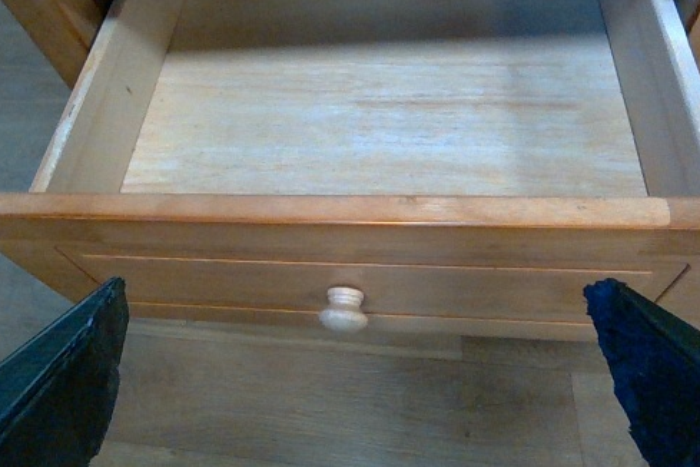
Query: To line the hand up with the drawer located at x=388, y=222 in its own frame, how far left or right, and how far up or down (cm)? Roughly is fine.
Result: It's 3 centimetres right and 7 centimetres down.
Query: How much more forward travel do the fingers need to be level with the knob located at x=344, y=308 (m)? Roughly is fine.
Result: Approx. 0.13 metres.
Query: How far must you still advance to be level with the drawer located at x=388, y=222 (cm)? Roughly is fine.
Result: Approximately 11 centimetres.
